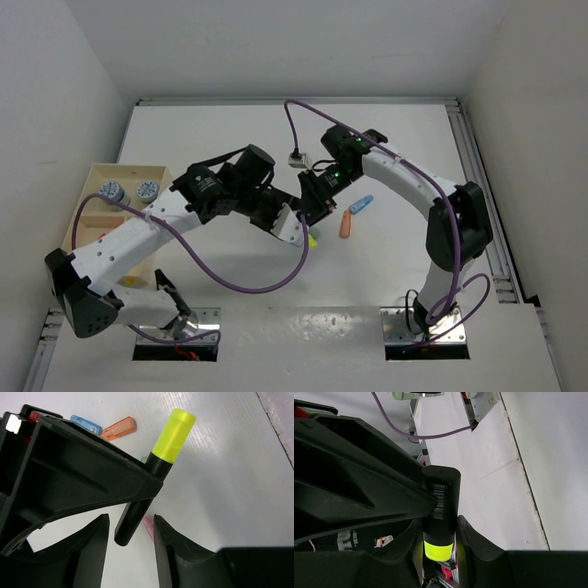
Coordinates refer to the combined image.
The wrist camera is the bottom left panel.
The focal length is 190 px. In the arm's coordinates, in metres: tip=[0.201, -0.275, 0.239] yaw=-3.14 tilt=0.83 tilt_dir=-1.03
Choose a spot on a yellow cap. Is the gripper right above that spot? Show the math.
Yellow cap: pixel (175, 433)
Spot straight below the gripper: (129, 519)
Gap right in the picture ≈ 0.037 m
Gap up in the picture ≈ 0.060 m
Picture right, in the arm's axes = (cos(yaw), sin(yaw)) = (cos(-3.14), sin(-3.14)) = (-1.000, -0.002)
Picture up, in the arm's axes = (-sin(yaw), cos(yaw)) = (0.002, -1.000)
Move = gap right * picture right + gap up * picture up = 0.037 * (-1.000, -0.002) + 0.060 * (0.002, -1.000) = (-0.037, -0.060) m
New position = tip + move = (0.201, -0.275) + (-0.037, -0.060) = (0.164, -0.335) m
Length of the move = sqrt((-0.037)^2 + (-0.060)^2) = 0.070 m
Lined up (within 0.02 m)? 0.070 >= 0.02, so no
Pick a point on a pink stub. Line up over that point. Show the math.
Pink stub: pixel (148, 524)
Spot straight below the gripper: (129, 519)
Gap right in the picture ≈ -0.090 m, ignoring height (the point only appears right of the landing spot because of the viewpoint)
Gap up in the picture ≈ -0.087 m
Picture right, in the arm's axes = (cos(yaw), sin(yaw)) = (cos(-3.14), sin(-3.14)) = (-1.000, -0.002)
Picture up, in the arm's axes = (-sin(yaw), cos(yaw)) = (0.002, -1.000)
Move = gap right * picture right + gap up * picture up = -0.090 * (-1.000, -0.002) + (-0.087) * (0.002, -1.000) = (0.090, 0.087) m
New position = tip + move = (0.201, -0.275) + (0.090, 0.087) = (0.291, -0.188) m
Length of the move = sqrt(0.090^2 + 0.087^2) = 0.125 m
Lined up already (within 0.02 m)? 0.125 >= 0.02, so no
